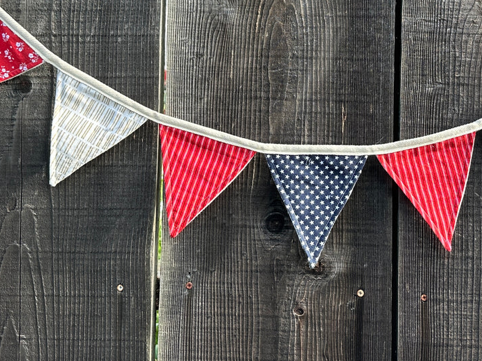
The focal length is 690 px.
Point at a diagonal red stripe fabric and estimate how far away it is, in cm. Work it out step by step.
Location: (435, 181)
Edge pixels: (429, 145), (446, 250)
Apparent span = √((446 − 429)² + (250 − 145)²) = 106 px
Real span ≈ 11.3 cm
Depth = focal length × real span / apparent span = 690 × 11.3 / 106 = 73.6 cm
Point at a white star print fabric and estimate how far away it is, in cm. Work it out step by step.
Location: (315, 192)
Edge pixels: (311, 267), (317, 155)
Apparent span = √((317 − 311)² + (267 − 155)²) = 112 px
Real span ≈ 11.9 cm
Depth = focal length × real span / apparent span = 690 × 11.9 / 112 = 73.3 cm
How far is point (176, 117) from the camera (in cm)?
77.2
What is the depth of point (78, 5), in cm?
77.6
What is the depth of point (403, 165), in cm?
73.7
